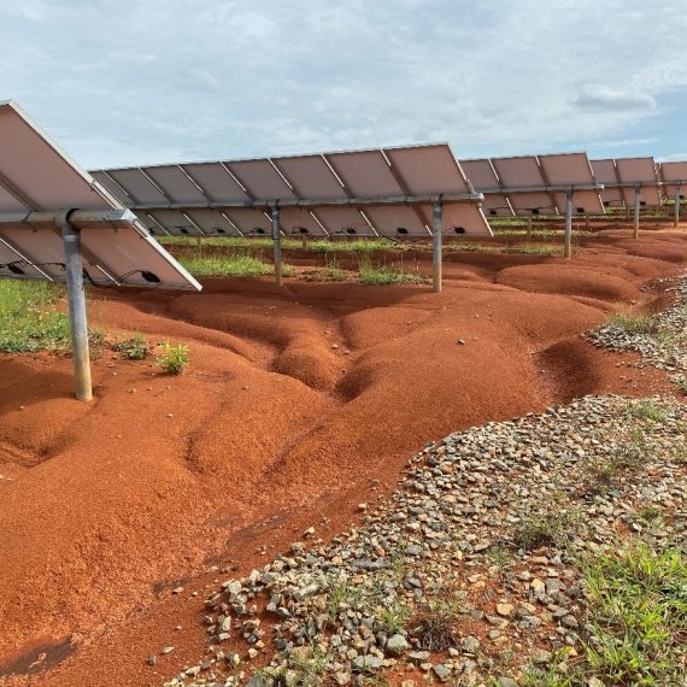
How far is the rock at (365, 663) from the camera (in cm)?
321.7
